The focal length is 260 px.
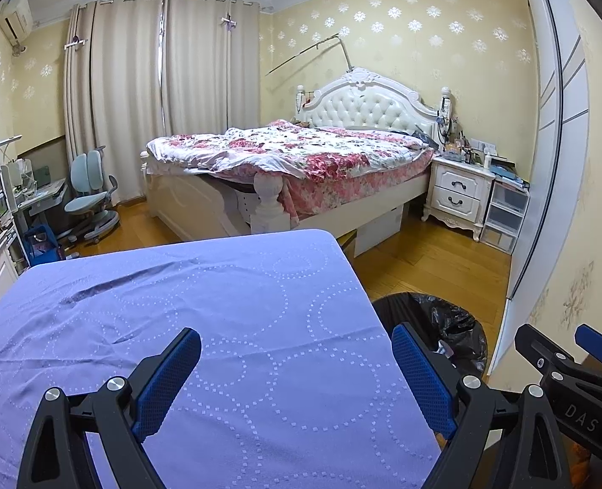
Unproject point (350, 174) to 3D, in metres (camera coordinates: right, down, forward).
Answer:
(0.218, -0.310, 1.102)

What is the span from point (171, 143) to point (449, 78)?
2.502m

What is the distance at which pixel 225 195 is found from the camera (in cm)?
104.2

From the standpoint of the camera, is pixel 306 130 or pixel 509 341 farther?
pixel 306 130

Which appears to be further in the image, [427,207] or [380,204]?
[427,207]

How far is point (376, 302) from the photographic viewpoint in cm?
52.3

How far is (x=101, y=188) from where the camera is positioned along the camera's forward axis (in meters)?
2.012

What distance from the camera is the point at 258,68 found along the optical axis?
3.014m

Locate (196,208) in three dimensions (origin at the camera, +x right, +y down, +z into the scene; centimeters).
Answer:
(-56.7, -20.1, 133.0)

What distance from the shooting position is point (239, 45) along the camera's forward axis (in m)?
2.631

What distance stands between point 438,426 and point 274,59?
4.114 m

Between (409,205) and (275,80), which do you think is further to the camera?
(275,80)

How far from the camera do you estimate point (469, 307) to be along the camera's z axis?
1.154 meters

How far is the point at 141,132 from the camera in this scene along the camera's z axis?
7.578 ft

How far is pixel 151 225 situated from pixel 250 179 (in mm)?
1688

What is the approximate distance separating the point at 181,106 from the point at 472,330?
3.282 metres

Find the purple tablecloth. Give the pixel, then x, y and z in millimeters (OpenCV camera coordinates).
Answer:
(190,313), at (-144, 89, 310)

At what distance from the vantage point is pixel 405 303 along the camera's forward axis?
52.6 cm
